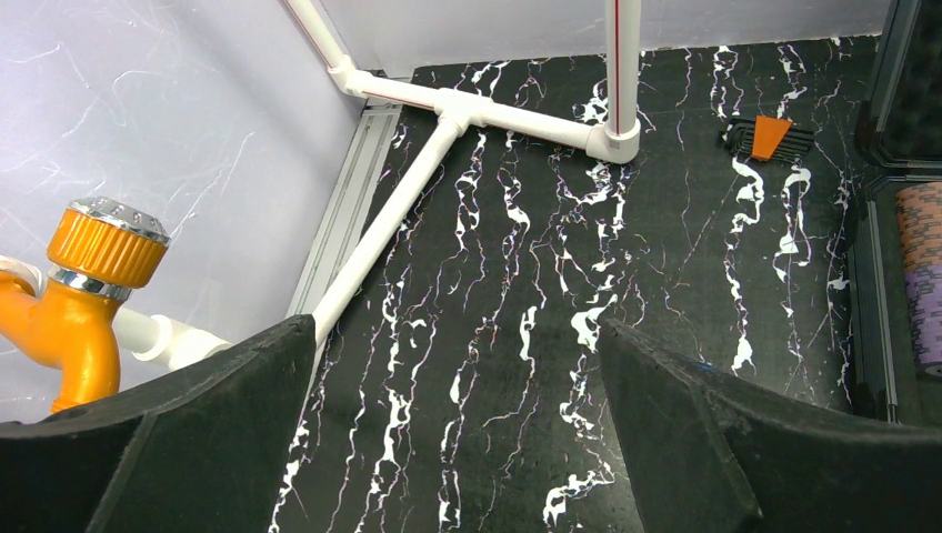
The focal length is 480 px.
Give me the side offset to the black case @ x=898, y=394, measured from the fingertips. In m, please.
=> 0.283 metres right, roughly.
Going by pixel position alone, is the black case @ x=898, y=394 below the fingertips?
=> Yes.
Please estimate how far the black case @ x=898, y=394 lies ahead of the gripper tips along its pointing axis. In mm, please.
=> About 52 millimetres, forward only.
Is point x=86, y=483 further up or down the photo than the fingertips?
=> In the photo, point x=86, y=483 appears further down.
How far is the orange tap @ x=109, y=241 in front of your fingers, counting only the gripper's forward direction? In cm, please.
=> It's 4.5 centimetres.
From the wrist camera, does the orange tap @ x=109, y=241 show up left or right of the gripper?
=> Left, judging by the image.
